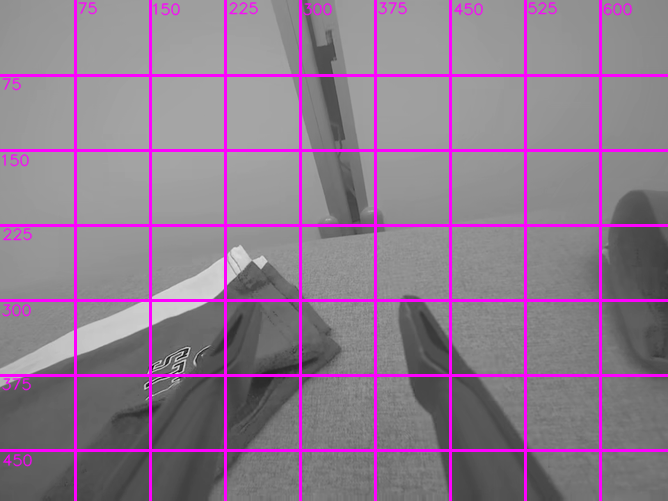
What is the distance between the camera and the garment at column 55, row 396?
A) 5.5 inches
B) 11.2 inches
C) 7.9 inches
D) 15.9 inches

C

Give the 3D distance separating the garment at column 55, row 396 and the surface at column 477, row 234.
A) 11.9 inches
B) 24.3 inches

A

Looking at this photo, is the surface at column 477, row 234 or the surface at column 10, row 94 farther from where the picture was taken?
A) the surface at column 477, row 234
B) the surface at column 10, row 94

B

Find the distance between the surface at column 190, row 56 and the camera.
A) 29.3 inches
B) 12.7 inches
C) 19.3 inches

C

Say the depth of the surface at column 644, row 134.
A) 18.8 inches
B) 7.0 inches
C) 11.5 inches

A

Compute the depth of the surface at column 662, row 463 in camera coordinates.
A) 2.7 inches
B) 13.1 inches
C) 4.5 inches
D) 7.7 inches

C

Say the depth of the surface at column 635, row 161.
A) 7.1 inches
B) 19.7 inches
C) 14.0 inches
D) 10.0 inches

B

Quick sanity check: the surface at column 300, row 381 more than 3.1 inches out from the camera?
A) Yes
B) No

A

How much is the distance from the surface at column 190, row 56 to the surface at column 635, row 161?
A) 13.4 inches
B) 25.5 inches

B

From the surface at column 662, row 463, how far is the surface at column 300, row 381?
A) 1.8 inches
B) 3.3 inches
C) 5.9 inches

C

